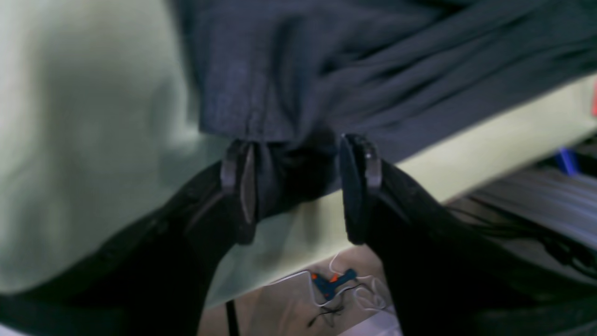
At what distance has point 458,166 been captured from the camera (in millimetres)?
167

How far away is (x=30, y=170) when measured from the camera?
0.097 meters

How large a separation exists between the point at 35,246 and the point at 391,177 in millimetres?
146

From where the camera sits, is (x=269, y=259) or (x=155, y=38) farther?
(x=269, y=259)

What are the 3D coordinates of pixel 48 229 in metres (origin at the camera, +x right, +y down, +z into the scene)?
(-0.107, 0.025, 0.104)

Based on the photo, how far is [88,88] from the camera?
3.71 inches

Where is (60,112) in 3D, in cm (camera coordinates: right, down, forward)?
(-9.1, -2.2, 9.4)

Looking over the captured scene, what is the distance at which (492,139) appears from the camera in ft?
0.556

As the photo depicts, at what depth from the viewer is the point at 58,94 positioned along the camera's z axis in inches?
3.62

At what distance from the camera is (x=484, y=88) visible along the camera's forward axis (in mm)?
146

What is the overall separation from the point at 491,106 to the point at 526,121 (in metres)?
0.049

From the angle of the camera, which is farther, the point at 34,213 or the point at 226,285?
the point at 226,285

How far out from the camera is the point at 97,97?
9.6 cm

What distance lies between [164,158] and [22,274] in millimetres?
78

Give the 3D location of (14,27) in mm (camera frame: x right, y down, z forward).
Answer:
(-96, -47, 81)

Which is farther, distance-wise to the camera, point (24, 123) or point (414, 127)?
point (414, 127)

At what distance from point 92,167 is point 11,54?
0.045 m

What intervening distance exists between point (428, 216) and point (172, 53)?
0.110m

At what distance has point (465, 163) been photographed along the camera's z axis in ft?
0.552

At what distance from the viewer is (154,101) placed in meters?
0.104

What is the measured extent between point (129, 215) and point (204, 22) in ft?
0.286
